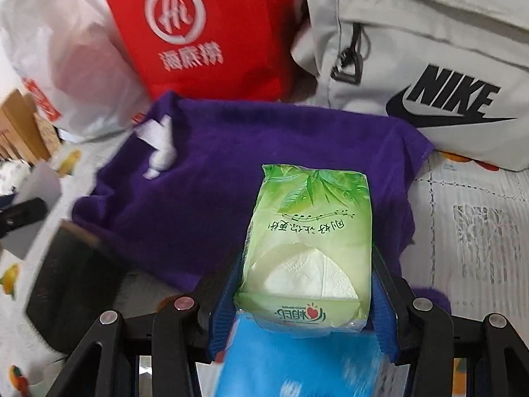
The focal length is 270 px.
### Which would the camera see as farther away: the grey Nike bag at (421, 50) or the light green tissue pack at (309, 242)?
grey Nike bag

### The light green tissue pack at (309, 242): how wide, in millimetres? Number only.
51

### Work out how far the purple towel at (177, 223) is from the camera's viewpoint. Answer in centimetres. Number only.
24.5

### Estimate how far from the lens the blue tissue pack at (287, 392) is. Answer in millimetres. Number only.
108

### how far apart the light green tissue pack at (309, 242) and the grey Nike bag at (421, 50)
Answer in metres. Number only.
0.213

